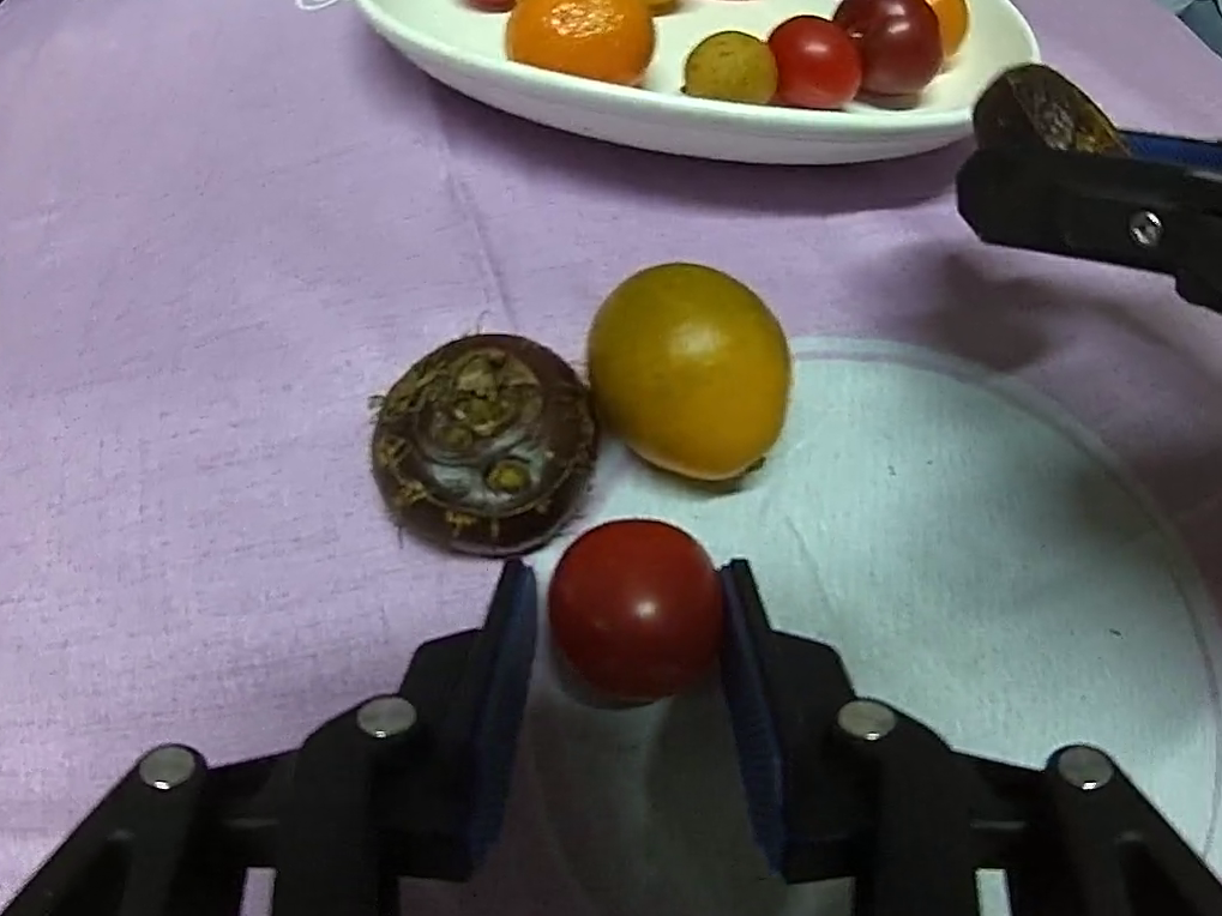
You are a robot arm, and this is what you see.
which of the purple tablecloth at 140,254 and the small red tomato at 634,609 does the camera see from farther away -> The purple tablecloth
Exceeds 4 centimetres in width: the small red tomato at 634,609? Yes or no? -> No
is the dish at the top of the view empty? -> No, it has several small round fruits or vegetables on it.
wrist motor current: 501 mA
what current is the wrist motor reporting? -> The wrist motor is reporting 501 mA.
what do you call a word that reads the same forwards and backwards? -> A palindrome
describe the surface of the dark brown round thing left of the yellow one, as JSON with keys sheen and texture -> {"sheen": "glossy in places", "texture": "ringed with rough, fibrous bits"}
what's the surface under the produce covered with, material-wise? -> It seems to be covered with woven fabric.
